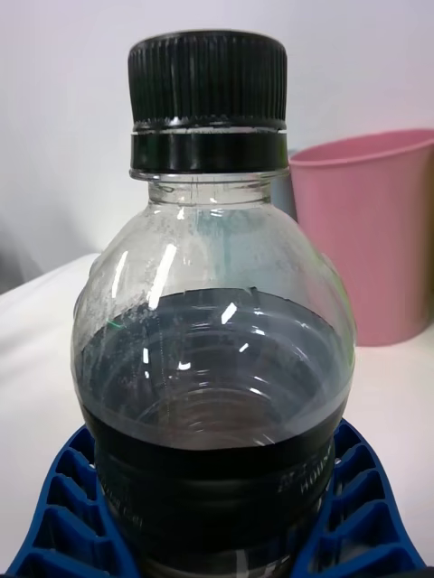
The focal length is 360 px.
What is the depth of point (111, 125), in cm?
78.6
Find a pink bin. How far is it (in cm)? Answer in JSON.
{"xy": [366, 244], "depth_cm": 37.8}
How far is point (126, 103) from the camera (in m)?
0.727
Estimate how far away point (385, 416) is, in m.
0.345
